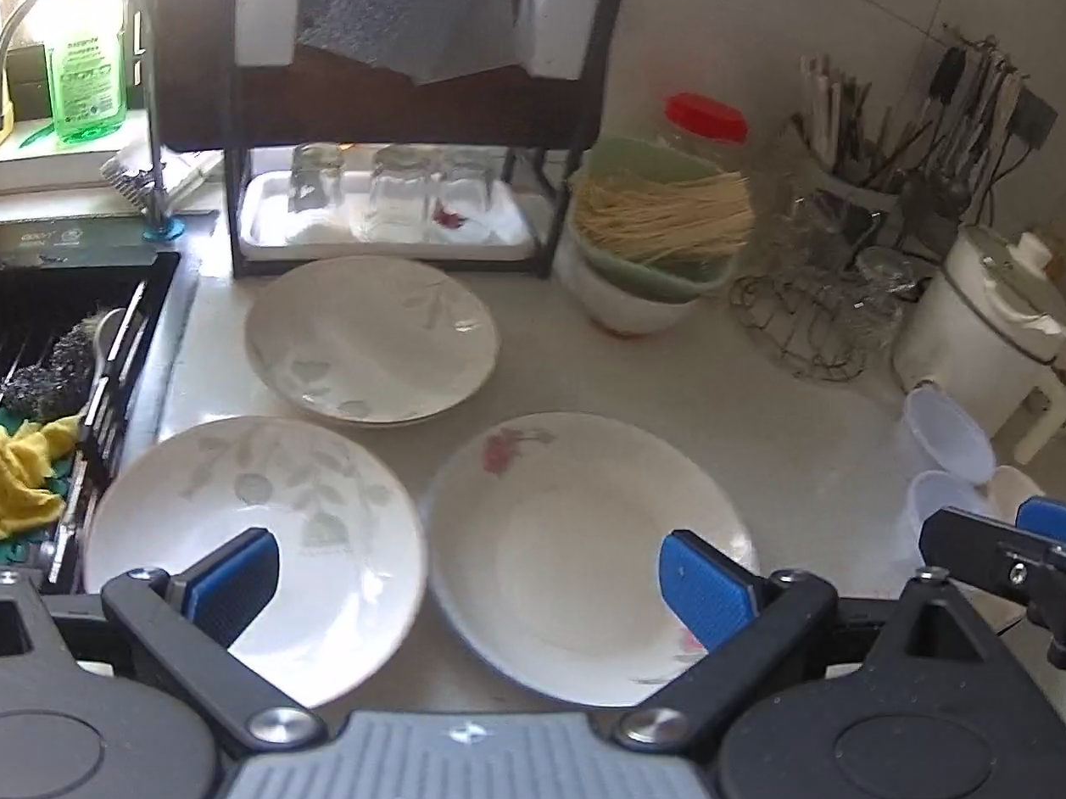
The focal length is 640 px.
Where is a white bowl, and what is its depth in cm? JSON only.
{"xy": [624, 314], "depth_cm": 50.4}
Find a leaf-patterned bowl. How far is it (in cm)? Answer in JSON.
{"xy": [375, 341], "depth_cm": 49.5}
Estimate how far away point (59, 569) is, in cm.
33.7
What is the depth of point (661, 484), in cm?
41.1
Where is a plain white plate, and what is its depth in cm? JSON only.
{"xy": [342, 521], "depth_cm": 36.6}
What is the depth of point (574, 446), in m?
0.42
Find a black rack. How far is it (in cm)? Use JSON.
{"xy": [332, 99], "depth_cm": 49.0}
